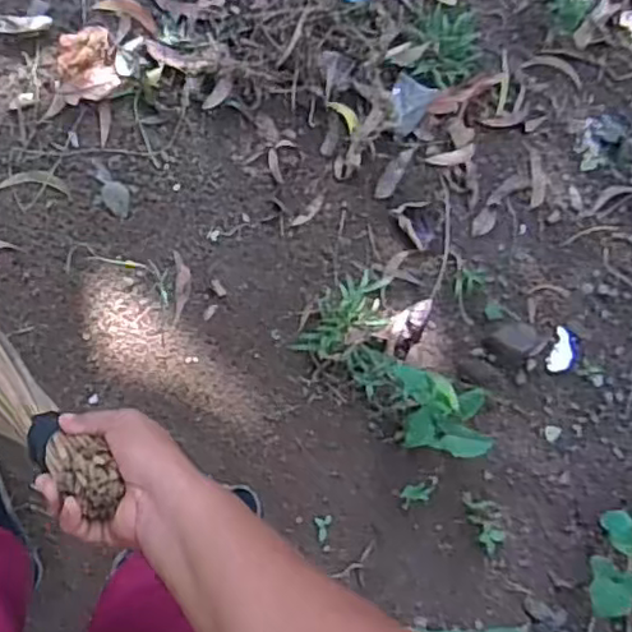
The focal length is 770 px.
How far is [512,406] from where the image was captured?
4.552 feet

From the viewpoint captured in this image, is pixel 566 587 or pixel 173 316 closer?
pixel 173 316

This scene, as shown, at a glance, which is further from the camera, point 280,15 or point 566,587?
point 566,587

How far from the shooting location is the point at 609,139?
1435 mm

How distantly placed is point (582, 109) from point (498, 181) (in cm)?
21.0

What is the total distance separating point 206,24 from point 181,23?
0.127ft

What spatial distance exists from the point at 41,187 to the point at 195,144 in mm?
252

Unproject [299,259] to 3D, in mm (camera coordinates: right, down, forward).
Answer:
(-36, -93, 1252)

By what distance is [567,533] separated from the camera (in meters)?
1.42

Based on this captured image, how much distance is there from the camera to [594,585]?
1.36 meters

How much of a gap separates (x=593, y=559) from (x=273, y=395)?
580 millimetres

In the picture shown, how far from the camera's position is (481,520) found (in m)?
1.36

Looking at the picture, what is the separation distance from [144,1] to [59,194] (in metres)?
0.34

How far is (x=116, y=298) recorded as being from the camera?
1.15 m

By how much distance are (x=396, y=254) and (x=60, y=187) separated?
0.55 metres

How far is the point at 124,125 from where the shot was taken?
3.819 feet

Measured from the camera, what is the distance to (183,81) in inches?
46.28

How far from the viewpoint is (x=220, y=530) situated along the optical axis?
1.465 ft

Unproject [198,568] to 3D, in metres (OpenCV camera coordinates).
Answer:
(-0.070, 0.142, 0.441)

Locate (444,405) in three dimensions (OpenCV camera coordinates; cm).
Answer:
(17.8, 12.9, 122.9)
